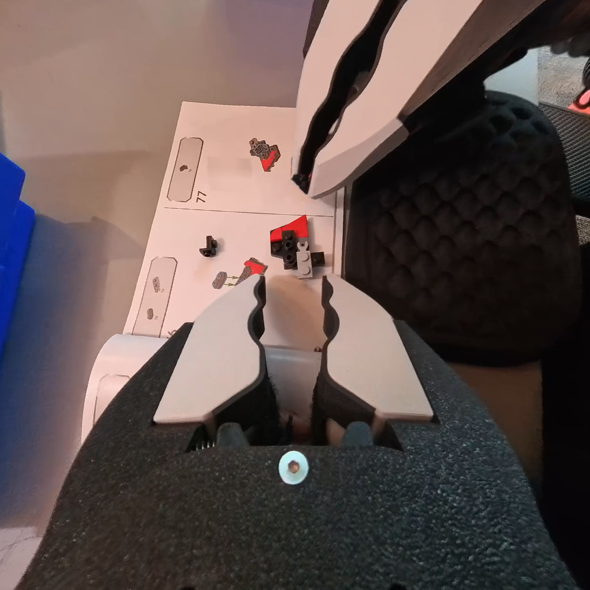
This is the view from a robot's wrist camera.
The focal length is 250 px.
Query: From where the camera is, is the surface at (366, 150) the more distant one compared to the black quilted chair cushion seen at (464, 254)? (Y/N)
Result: N
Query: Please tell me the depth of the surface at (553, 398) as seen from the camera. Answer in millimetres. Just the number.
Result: 133
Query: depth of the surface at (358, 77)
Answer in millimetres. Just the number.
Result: 126
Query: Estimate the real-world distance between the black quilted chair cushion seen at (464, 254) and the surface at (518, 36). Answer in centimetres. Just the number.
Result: 8.7
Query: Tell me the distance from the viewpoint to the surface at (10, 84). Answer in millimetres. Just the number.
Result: 204
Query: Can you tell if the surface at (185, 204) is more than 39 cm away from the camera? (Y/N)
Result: N
